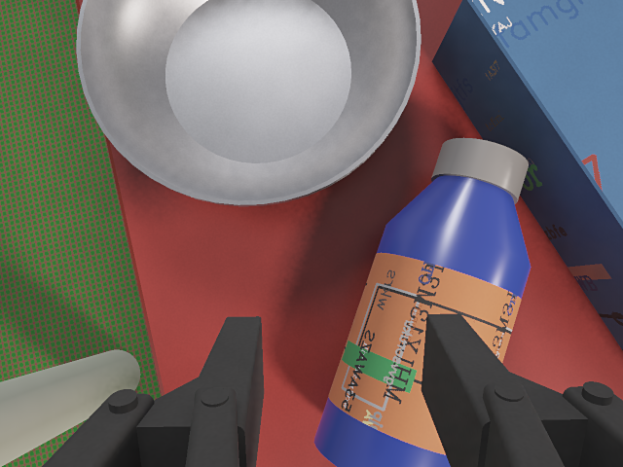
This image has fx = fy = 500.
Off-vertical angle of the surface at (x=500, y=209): 55°
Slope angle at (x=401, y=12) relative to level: 71°
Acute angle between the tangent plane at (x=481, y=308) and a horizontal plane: 18°
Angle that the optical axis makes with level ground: 83°
